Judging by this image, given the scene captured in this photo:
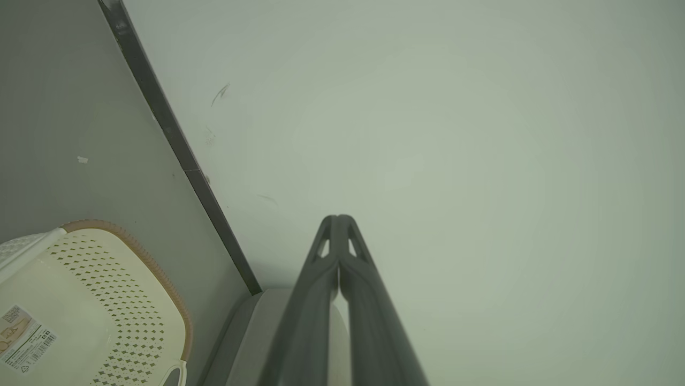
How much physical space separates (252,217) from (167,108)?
1.093 ft

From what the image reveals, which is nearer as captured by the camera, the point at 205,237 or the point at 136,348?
the point at 136,348

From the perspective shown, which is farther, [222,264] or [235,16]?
[222,264]

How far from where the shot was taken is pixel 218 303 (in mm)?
742

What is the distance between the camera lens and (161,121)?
61.2cm

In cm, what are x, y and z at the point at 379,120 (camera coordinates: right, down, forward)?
(7.4, -17.6, 54.7)

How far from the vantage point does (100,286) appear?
410 mm

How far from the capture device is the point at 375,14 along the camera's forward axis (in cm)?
45.7

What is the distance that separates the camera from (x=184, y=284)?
637mm

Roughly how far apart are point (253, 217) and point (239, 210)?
0.135 feet

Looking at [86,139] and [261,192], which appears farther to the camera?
[261,192]

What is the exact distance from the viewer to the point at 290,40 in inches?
19.48

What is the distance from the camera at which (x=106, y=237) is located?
345 millimetres

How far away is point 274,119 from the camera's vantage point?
0.58m

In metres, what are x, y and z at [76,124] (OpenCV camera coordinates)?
(-0.475, -0.141, 0.427)

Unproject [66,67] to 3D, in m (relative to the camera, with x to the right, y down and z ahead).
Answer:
(-0.493, -0.242, 0.418)

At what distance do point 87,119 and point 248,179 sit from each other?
1.067 feet

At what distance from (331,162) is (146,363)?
1.681 ft

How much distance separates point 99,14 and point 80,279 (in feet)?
1.74

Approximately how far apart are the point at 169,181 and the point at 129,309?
0.31 metres

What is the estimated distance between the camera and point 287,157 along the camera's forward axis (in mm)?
617
